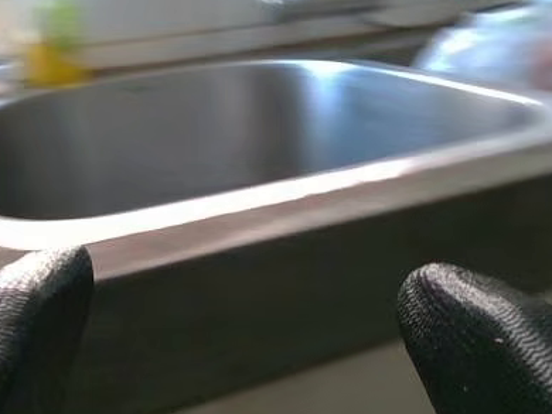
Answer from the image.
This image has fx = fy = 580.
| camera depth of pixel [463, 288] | 8.9cm. |
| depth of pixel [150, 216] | 27.4cm. |
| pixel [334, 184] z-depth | 30.5cm. |
